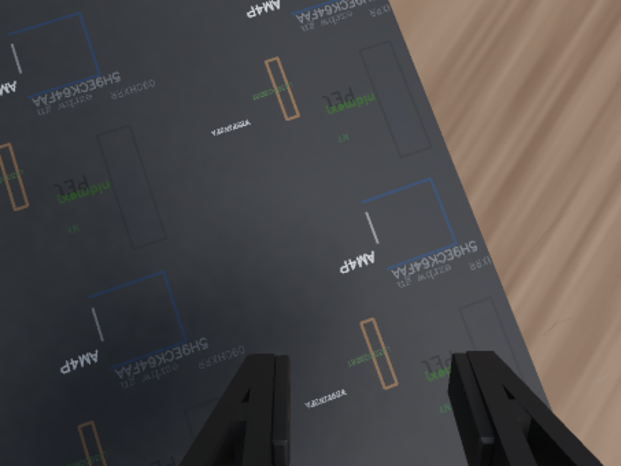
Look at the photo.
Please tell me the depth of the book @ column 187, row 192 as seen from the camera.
Looks like 18.6 cm.
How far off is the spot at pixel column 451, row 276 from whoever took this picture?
I'd say 18.9 cm.
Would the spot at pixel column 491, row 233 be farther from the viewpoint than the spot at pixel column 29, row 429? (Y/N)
Y.
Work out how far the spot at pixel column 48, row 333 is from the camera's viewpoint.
Depth: 18.0 cm.
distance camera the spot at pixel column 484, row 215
The depth is 20.6 cm.
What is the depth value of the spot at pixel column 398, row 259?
That's 18.8 cm.
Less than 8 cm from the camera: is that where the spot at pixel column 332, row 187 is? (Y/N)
N.
